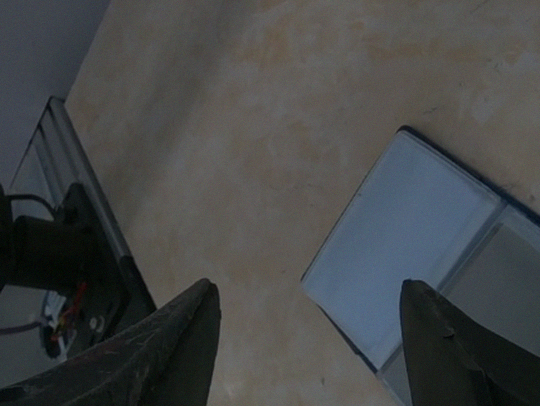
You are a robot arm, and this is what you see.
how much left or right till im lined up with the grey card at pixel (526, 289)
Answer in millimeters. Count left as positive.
-80
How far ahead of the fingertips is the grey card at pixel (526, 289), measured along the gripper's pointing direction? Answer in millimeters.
31
